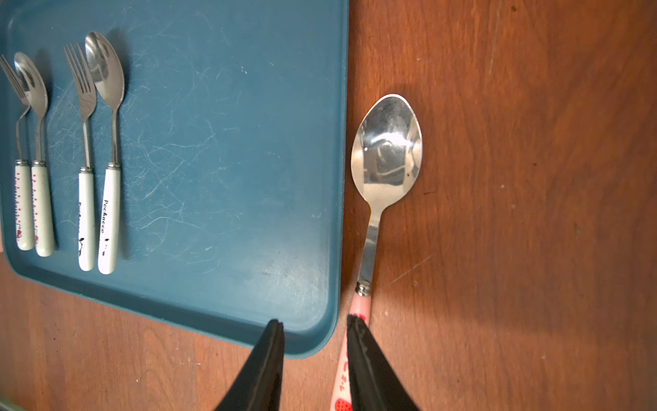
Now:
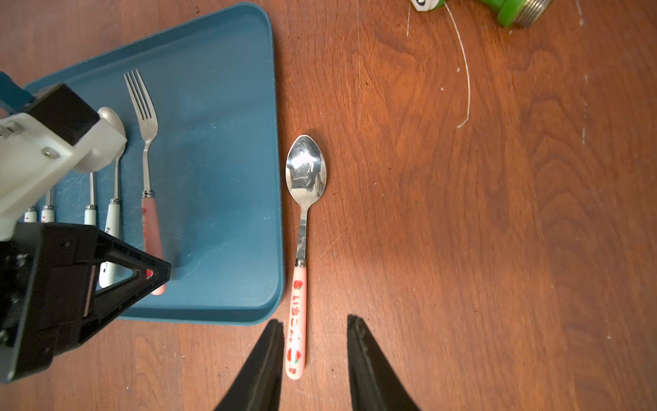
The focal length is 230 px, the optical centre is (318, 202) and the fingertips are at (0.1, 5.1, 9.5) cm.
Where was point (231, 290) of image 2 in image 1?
[259, 303]
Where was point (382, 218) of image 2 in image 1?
[506, 242]
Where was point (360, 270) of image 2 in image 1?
[454, 312]
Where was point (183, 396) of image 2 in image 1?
[198, 406]
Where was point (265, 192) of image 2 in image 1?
[317, 176]
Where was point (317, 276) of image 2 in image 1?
[384, 308]
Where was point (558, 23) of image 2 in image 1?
out of view
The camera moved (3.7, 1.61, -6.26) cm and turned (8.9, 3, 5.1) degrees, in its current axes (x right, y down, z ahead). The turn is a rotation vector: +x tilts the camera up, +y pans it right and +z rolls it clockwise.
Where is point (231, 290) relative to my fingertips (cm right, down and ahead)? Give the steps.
Same point in image 1: (259, 303)
Lens distortion: small
Corrected for the turn = (259, 303) rotated by (-8.9, -3, -5.1) degrees = (252, 357)
Disparity in y = 357 − 290 = 67 px
Pixels from centre = 357 − 202 = 155 px
Depth = (focal length × move down − pixels from centre × move ahead) ÷ disparity = (230 × 1.61 − 155 × (-6.26)) ÷ 67 = (370.3 − (-970.3)) ÷ 67 = 1340.6 ÷ 67 = 20.0 cm
Right of the camera ≈ -7.5 cm
Down from the camera ≈ 7.2 cm
Offset = (right, down, depth) − fingertips = (-7.5, 7.2, 20.0) − (0.1, 5.1, 9.5) = (-7.6, 2.1, 10.5) cm
Between the fingers? no
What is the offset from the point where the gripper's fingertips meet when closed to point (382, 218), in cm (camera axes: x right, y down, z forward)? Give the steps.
Same point in image 1: (506, 242)
Lens distortion: small
Corrected for the turn = (506, 242) rotated by (-8.9, -3, -5.1) degrees = (497, 261)
Disparity in x = 497 − 382 = 115 px
Pixels from centre = 497 − 318 = 179 px
Depth = (focal length × move right − pixels from centre × move ahead) ÷ disparity = (230 × 3.7 − 179 × (-6.26)) ÷ 115 = (851 − (-1120.54)) ÷ 115 = 1971.54 ÷ 115 = 17.1 cm
Right of the camera = (x − centre x) × depth ÷ focal length = (382 − 318) × 17.1 ÷ 230 = 4.8 cm
Down from the camera = (y − centre y) × depth ÷ focal length = (218 − 202) × 17.1 ÷ 230 = 1.2 cm
Offset = (right, down, depth) − fingertips = (4.8, 1.2, 17.1) − (0.1, 5.1, 9.5) = (4.7, -3.9, 7.6) cm
Between the fingers? no
